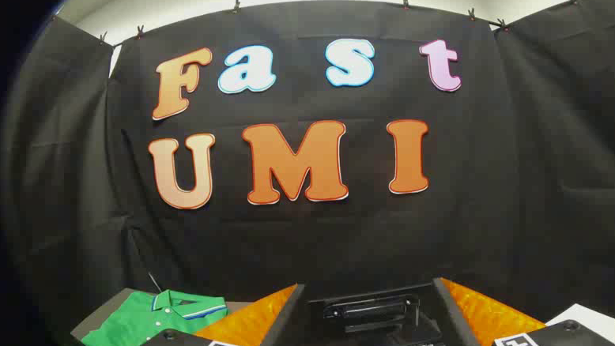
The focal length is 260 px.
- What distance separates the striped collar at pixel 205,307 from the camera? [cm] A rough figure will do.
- approximately 43cm
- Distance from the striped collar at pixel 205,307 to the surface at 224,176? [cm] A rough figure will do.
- approximately 63cm
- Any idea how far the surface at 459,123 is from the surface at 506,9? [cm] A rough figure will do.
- approximately 110cm
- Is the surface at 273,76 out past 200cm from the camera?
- no
